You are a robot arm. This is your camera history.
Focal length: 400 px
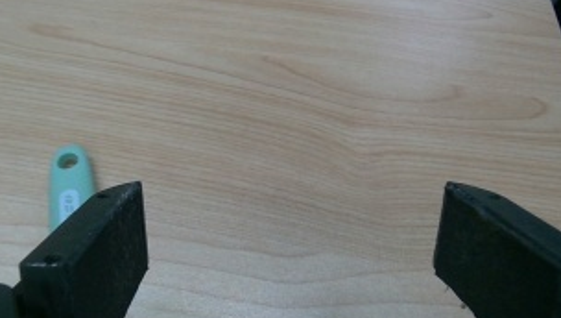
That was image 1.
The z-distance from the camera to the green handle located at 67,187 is 14.5 centimetres.
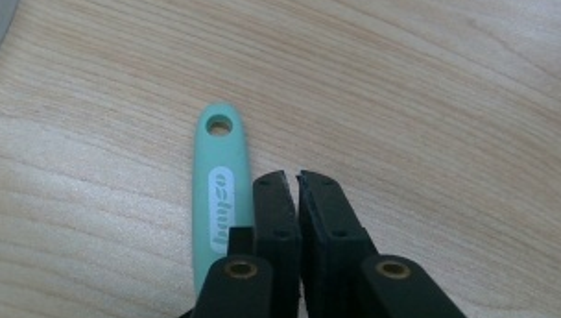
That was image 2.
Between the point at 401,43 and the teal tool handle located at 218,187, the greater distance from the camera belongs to the point at 401,43.
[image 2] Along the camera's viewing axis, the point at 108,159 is 12.1 centimetres out.
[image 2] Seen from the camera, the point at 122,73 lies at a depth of 13.2 centimetres.
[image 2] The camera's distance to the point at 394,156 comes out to 13.1 centimetres.
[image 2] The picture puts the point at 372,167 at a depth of 12.8 centimetres.
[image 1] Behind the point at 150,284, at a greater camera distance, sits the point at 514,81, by 7.0 centimetres.
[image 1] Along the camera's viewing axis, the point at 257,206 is 15.8 centimetres out.
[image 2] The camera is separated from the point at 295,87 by 13.6 centimetres.
